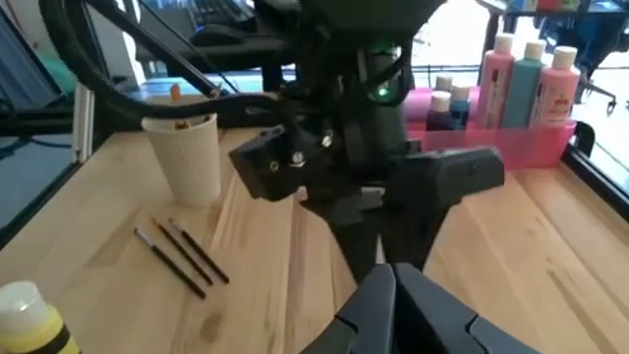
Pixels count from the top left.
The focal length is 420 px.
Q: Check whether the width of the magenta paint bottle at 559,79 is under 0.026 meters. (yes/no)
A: no
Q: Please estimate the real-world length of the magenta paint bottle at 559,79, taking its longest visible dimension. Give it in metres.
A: From one end to the other, the magenta paint bottle at 559,79 is roughly 0.103 meters.
